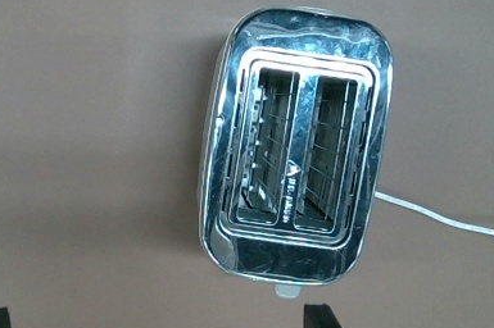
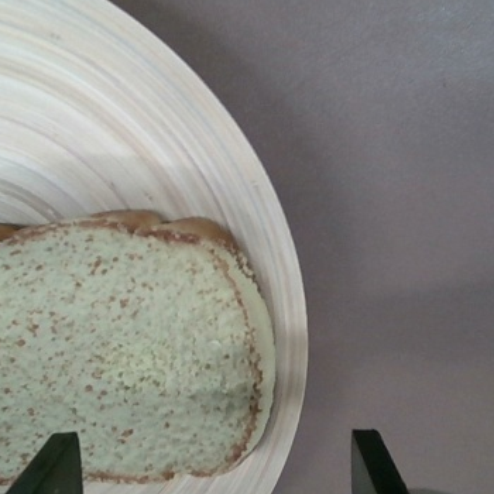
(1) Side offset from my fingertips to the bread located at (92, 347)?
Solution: 4.7 centimetres to the left
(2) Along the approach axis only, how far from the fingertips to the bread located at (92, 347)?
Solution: approximately 3.8 centimetres
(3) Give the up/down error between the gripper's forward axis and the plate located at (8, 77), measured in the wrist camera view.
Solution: 11.8 centimetres up
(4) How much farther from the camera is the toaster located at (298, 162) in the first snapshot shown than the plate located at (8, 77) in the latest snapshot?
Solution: 24.1 centimetres
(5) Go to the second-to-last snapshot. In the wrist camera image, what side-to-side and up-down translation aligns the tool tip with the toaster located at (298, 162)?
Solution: 10.9 centimetres to the right and 0.3 centimetres up
